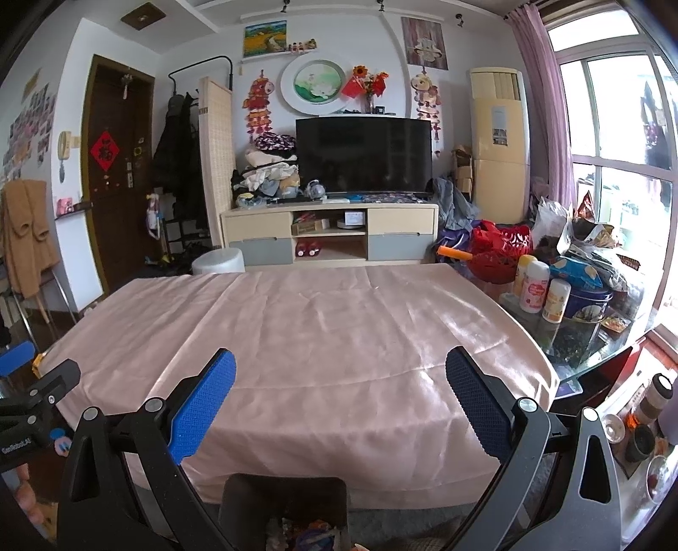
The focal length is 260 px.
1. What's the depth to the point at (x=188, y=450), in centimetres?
6.2
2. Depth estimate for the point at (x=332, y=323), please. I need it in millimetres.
469
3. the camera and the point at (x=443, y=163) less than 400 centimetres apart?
Yep.
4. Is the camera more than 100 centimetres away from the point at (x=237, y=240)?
Yep.
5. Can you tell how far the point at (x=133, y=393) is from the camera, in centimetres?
27.1
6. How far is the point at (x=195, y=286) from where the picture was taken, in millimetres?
641
